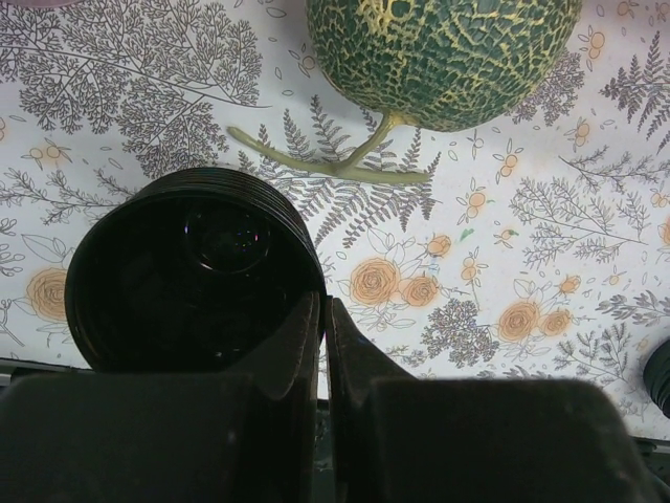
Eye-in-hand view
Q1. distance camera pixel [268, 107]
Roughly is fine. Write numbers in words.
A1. Two hundred fifty-one millimetres

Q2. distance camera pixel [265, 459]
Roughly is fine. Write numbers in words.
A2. Forty-three millimetres

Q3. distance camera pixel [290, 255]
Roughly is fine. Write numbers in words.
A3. Two hundred sixteen millimetres

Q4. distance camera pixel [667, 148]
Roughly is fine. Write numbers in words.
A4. Three hundred twenty-six millimetres

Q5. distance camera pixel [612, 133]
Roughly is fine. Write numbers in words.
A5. Three hundred ten millimetres

